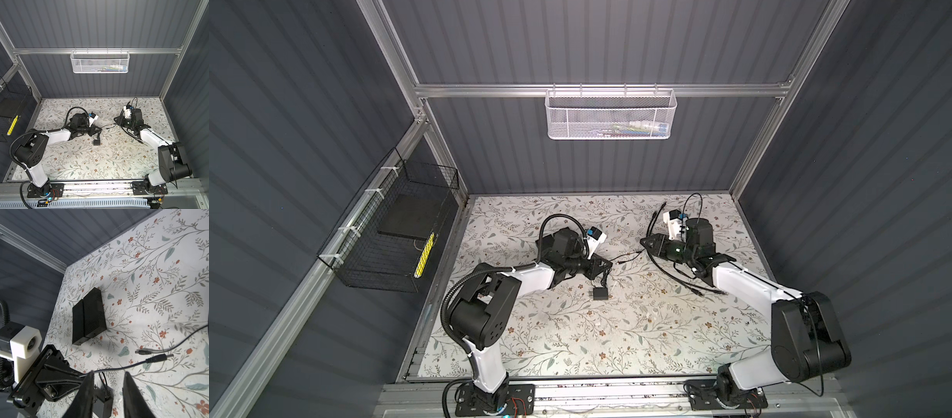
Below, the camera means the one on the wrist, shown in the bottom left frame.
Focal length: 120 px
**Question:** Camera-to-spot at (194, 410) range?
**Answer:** Looks like 0.162 meters.

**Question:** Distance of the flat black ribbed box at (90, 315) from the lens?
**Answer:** The camera is 0.364 meters from the flat black ribbed box at (90, 315).

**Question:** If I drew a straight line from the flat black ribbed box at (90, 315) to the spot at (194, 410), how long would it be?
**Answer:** Straight line: 0.290 meters.

